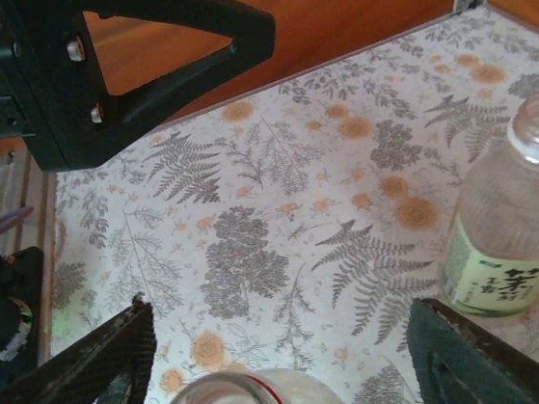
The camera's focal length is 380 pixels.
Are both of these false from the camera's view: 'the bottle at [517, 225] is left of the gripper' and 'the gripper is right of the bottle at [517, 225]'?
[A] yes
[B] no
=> A
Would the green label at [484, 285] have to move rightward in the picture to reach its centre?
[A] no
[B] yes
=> A
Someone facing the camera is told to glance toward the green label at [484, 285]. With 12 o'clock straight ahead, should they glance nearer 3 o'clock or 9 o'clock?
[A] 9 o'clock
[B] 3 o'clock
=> A
